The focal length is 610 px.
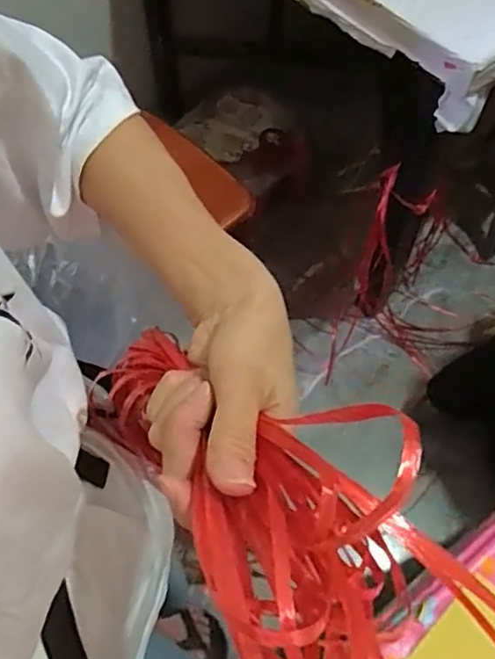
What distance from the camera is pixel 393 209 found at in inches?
58.84

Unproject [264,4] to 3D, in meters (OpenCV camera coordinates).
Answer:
(0.052, -0.978, 1.736)

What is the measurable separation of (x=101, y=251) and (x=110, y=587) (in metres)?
0.506

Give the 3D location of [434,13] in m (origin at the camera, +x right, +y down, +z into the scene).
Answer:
(0.267, -0.451, 0.838)

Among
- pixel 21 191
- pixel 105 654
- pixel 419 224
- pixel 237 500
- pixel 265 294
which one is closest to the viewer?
pixel 237 500

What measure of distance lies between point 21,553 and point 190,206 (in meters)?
0.208

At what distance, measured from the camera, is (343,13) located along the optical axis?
3.002 feet

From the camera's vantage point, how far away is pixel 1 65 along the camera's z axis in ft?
0.972

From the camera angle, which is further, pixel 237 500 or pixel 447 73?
pixel 447 73

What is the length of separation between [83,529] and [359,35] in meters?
0.815

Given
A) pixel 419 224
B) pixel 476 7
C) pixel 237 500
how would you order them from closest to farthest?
pixel 237 500 < pixel 476 7 < pixel 419 224

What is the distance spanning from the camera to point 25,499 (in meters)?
0.287

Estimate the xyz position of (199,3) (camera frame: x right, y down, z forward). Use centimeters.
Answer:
(-15.3, -104.3, 183.4)

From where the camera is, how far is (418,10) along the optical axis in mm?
843

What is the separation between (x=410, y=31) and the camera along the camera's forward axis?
0.845 m

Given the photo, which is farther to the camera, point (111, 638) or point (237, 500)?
point (111, 638)

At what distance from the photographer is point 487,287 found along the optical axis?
1588 millimetres

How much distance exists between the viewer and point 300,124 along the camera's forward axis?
1.683m

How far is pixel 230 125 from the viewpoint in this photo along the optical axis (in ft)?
5.044

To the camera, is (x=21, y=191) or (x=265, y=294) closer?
(x=265, y=294)

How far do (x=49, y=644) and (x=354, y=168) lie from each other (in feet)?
4.750

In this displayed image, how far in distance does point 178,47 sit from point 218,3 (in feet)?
0.785

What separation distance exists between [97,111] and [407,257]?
4.104ft
